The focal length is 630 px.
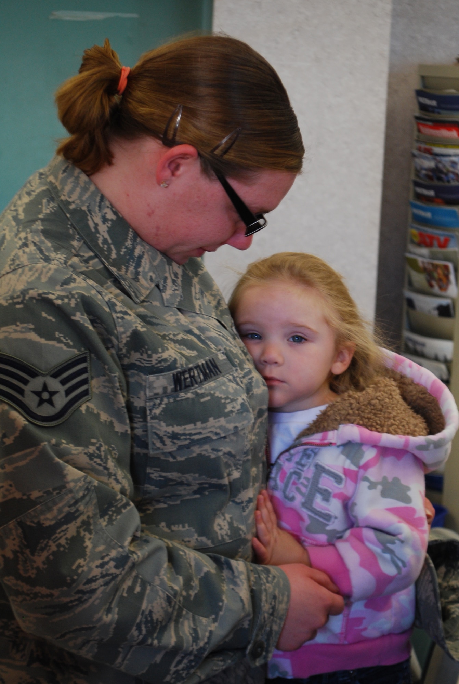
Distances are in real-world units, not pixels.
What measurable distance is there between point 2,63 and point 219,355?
2.50 m

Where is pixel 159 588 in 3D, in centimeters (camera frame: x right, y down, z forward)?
(-11, 38, 98)

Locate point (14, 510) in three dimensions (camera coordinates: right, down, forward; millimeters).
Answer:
(-300, 235, 877)

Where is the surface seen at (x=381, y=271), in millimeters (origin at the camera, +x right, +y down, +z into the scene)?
(913, -425, 3777)

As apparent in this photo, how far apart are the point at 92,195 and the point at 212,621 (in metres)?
0.75

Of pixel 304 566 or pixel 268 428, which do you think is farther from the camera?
pixel 268 428

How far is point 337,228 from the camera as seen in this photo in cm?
294

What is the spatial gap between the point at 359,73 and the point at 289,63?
32cm

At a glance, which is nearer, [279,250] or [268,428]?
[268,428]

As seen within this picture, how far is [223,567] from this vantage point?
3.65 feet

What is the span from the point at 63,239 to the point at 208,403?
359mm

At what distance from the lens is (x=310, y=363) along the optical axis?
1.44 meters

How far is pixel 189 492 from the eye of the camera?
1097 mm

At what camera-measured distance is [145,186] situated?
1104 mm

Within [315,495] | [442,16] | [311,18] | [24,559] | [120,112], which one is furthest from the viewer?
[442,16]

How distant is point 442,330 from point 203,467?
2274 millimetres

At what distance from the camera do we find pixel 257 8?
2.73 m

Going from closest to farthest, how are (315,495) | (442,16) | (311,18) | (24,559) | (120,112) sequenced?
1. (24,559)
2. (120,112)
3. (315,495)
4. (311,18)
5. (442,16)

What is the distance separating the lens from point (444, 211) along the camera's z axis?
9.82 feet

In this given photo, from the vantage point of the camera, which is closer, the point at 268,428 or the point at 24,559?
the point at 24,559

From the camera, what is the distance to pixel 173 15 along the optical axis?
3.07 metres

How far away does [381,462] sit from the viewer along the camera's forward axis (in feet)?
4.55

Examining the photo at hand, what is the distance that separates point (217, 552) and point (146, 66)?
0.88m
